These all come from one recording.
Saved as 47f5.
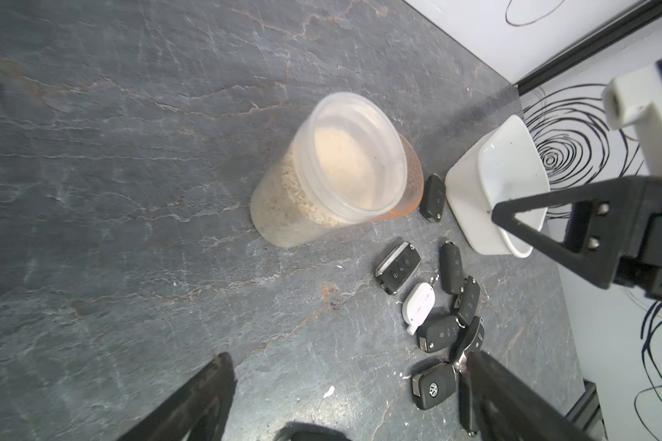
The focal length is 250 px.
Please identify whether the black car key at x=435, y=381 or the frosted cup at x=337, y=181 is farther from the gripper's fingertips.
the black car key
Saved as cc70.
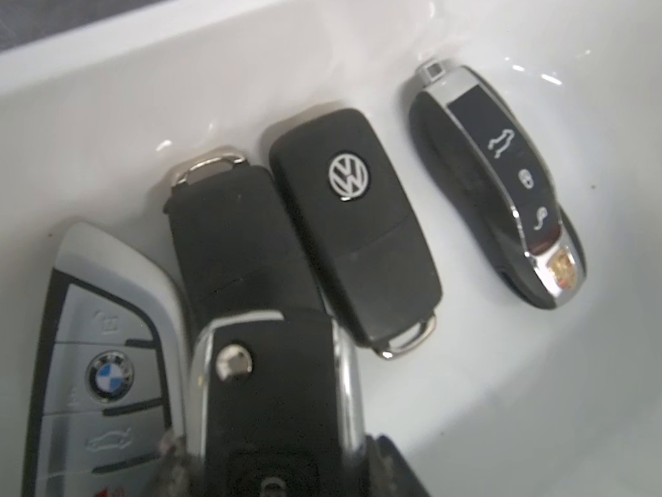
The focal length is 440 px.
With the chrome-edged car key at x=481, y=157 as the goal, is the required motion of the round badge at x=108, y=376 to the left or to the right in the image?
right
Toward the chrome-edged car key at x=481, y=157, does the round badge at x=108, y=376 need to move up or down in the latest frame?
up
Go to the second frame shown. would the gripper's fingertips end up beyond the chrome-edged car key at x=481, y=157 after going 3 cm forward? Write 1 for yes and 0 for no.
0
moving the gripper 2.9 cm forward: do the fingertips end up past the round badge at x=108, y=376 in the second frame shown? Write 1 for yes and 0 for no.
1
